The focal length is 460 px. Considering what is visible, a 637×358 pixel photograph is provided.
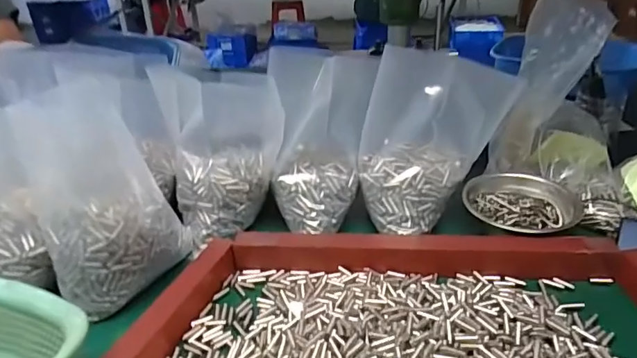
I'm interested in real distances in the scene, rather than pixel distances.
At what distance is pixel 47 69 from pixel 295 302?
384 millimetres

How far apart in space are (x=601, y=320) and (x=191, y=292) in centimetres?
39.6

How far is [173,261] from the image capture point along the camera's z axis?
1.717 feet

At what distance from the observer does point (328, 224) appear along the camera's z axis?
0.553m

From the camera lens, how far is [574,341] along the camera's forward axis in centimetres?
40.5

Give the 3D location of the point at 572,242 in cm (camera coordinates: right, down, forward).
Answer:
(27.3, 6.8, 49.6)

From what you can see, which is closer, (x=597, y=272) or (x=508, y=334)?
(x=508, y=334)

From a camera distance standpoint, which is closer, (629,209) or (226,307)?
(226,307)

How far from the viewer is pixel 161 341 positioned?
0.416m

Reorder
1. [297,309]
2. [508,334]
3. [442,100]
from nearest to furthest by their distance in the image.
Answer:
[508,334] < [297,309] < [442,100]

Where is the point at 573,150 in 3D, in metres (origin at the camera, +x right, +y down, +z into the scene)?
(0.320, -0.036, 0.581)

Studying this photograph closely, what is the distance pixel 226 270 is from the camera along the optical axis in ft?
1.660

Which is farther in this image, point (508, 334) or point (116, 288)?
point (116, 288)

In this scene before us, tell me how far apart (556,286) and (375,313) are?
19.7 centimetres

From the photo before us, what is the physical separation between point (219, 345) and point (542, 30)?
51.0 centimetres

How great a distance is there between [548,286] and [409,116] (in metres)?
0.234

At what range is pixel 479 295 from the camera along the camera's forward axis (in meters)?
0.447

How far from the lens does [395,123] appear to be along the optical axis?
1.794 ft

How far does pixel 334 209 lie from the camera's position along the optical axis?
0.555 metres

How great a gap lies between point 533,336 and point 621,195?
0.250m

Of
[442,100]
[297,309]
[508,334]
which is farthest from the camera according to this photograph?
[442,100]

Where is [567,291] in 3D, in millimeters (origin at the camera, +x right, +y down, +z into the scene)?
(253, 114, 470)

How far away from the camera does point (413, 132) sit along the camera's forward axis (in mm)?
554
